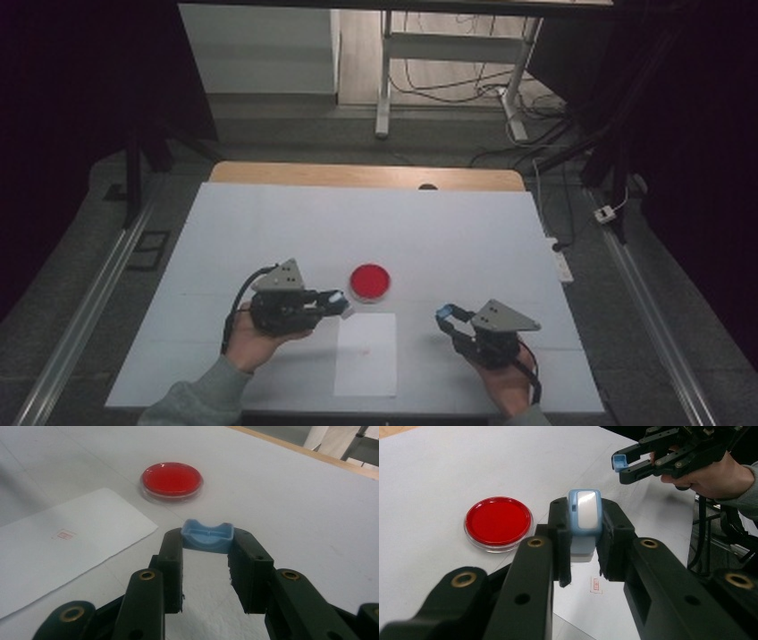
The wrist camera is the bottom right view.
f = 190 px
> What's the depth to the spot at (458, 550) (metres)?
0.214 m
> Tell me the distance from the camera to the blue-and-white plastic stamp at (585, 515). In metres, please.
0.098 m
> Along the viewing direction, how far away is the spot at (400, 517) (metres)?
0.226 m
> Along the viewing direction, how far away is the spot at (466, 513) (metres)?
0.248 m
> Distance of the spot at (591, 625) from the lens (metres)?
0.191 m
